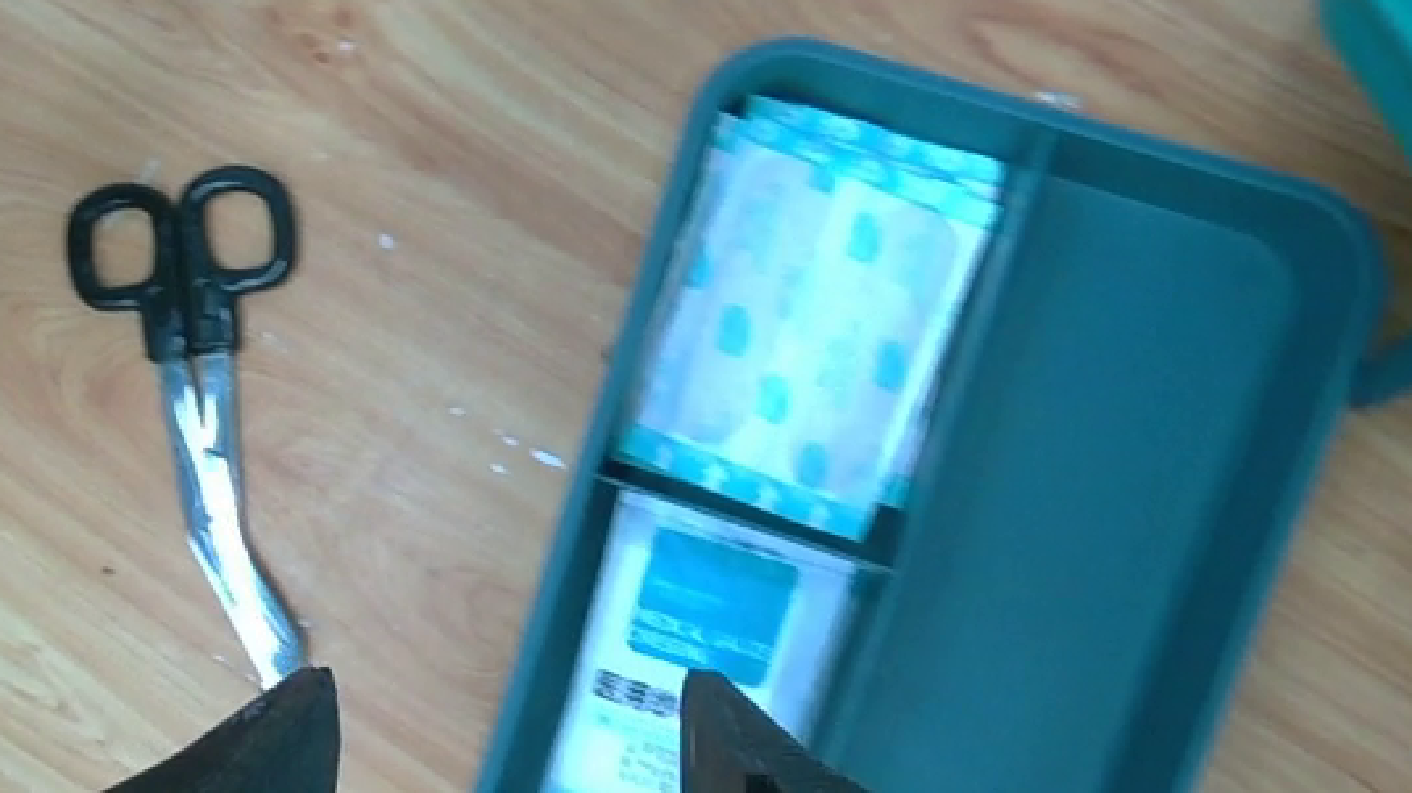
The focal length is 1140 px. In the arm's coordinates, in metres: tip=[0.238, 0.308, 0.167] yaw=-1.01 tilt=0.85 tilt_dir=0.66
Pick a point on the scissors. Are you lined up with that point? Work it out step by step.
Scissors: at (185, 293)
Spot straight below the gripper: (588, 618)
Offset right in the picture ≈ -0.107 m
Offset up in the picture ≈ 0.084 m
Picture right, in the arm's axes = (cos(yaw), sin(yaw)) = (cos(-1.01), sin(-1.01)) = (0.532, -0.847)
Picture up, in the arm's axes = (-sin(yaw), cos(yaw)) = (0.847, 0.532)
Move = offset right * picture right + offset up * picture up = -0.107 * (0.532, -0.847) + 0.084 * (0.847, 0.532) = (0.014, 0.135) m
New position = tip + move = (0.238, 0.308) + (0.014, 0.135) = (0.252, 0.443) m
Distance to move = sqrt(0.014^2 + 0.135^2) = 0.136 m
Lined up (within 0.02 m)? 0.136 >= 0.02, so no
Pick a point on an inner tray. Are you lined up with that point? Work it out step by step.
Inner tray: at (1178, 291)
Spot straight below the gripper: (588, 618)
Offset right in the picture ≈ 0.142 m
Offset up in the picture ≈ 0.080 m
Picture right, in the arm's axes = (cos(yaw), sin(yaw)) = (cos(-1.01), sin(-1.01)) = (0.532, -0.847)
Picture up, in the arm's axes = (-sin(yaw), cos(yaw)) = (0.847, 0.532)
Move = offset right * picture right + offset up * picture up = 0.142 * (0.532, -0.847) + 0.080 * (0.847, 0.532) = (0.143, -0.078) m
New position = tip + move = (0.238, 0.308) + (0.143, -0.078) = (0.381, 0.230) m
Distance to move = sqrt(0.143^2 + (-0.078)^2) = 0.163 m
Lined up (within 0.02 m)? 0.163 >= 0.02, so no
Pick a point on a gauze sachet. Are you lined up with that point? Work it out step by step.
Gauze sachet: at (844, 212)
Spot straight below the gripper: (588, 618)
Offset right in the picture ≈ 0.061 m
Offset up in the picture ≈ 0.099 m
Picture right, in the arm's axes = (cos(yaw), sin(yaw)) = (cos(-1.01), sin(-1.01)) = (0.532, -0.847)
Picture up, in the arm's axes = (-sin(yaw), cos(yaw)) = (0.847, 0.532)
Move = offset right * picture right + offset up * picture up = 0.061 * (0.532, -0.847) + 0.099 * (0.847, 0.532) = (0.116, 0.001) m
New position = tip + move = (0.238, 0.308) + (0.116, 0.001) = (0.354, 0.309) m
Distance to move = sqrt(0.116^2 + 0.001^2) = 0.116 m
Lined up (within 0.02 m)? 0.116 >= 0.02, so no
